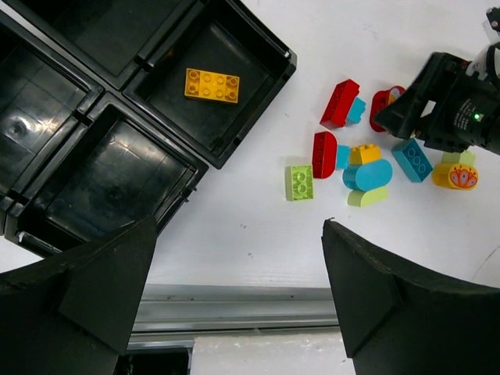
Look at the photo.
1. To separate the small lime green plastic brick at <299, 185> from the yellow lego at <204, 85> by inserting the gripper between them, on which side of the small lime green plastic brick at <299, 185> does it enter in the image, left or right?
left
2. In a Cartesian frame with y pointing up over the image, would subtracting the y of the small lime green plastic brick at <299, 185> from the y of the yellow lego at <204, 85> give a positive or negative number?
positive
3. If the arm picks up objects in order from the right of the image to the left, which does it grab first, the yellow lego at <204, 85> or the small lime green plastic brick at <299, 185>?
the small lime green plastic brick
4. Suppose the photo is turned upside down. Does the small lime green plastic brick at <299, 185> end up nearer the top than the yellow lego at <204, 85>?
yes
